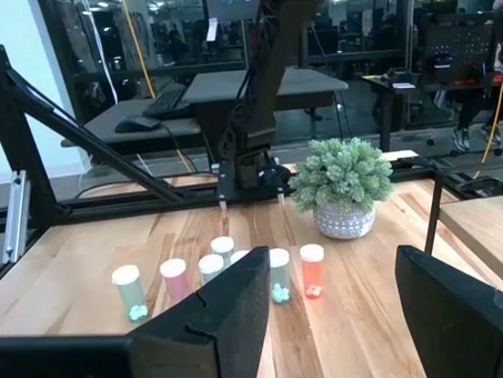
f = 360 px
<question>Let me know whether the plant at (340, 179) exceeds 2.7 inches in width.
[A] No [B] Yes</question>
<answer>[B] Yes</answer>
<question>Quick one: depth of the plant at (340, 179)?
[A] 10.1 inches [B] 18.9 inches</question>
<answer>[B] 18.9 inches</answer>
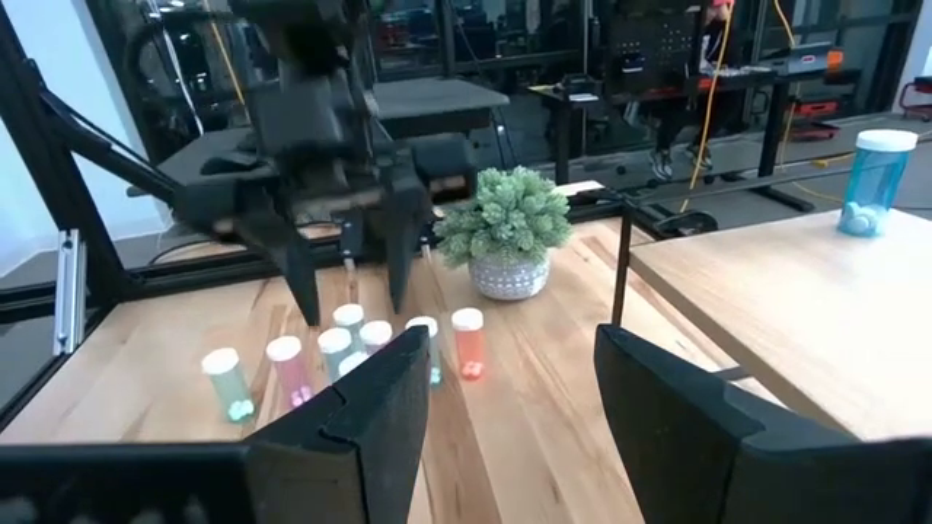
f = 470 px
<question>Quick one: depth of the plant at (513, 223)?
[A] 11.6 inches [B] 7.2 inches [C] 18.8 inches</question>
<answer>[C] 18.8 inches</answer>
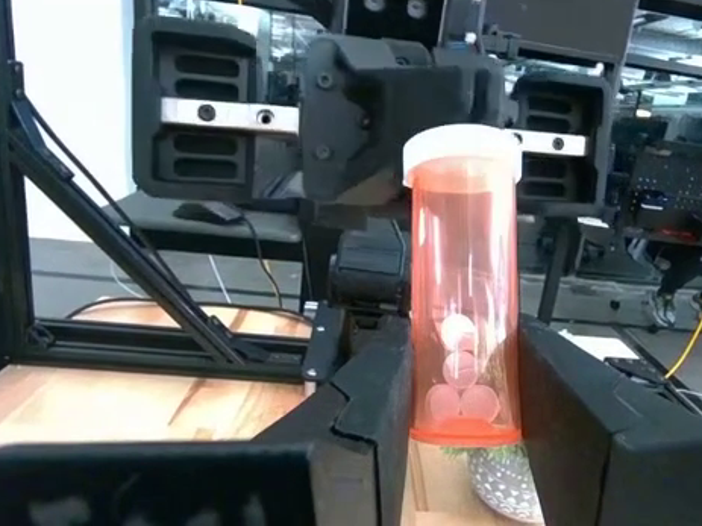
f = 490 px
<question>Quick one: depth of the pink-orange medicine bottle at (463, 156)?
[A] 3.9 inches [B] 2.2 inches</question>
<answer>[A] 3.9 inches</answer>
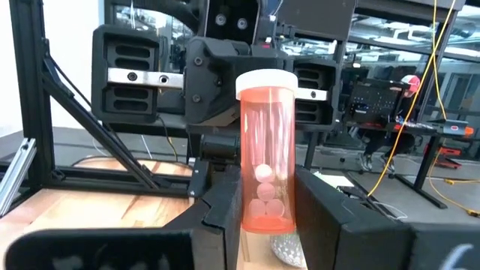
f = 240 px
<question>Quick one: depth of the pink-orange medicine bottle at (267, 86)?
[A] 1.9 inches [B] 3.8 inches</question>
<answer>[B] 3.8 inches</answer>
